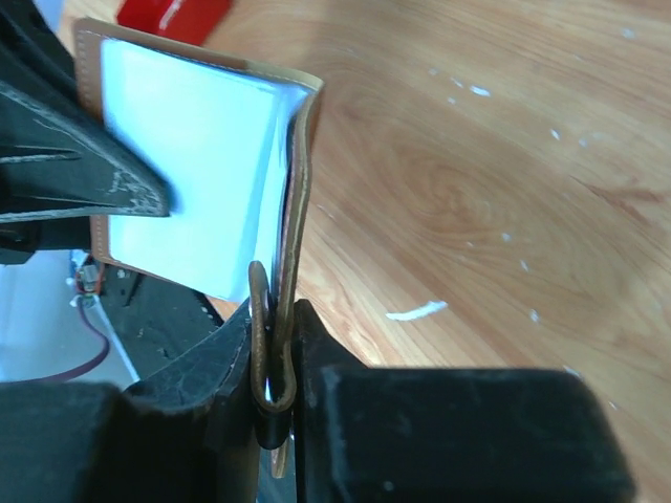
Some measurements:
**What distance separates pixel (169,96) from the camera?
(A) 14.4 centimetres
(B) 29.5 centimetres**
(A)

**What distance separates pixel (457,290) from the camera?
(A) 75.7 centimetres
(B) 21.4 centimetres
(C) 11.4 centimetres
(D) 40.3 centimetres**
(B)

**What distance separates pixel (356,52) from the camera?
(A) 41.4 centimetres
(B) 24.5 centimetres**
(B)

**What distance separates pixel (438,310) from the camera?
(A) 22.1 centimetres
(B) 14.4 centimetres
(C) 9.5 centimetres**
(A)

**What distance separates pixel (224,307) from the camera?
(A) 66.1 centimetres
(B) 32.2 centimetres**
(B)

